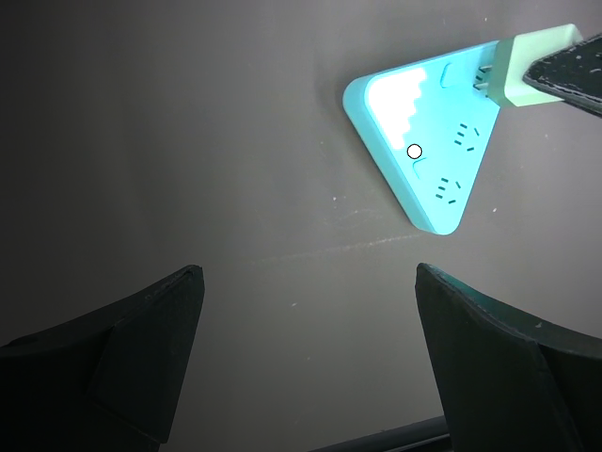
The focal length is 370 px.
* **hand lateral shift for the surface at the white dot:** Right 7.6 centimeters
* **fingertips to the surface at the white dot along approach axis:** 13.1 centimeters
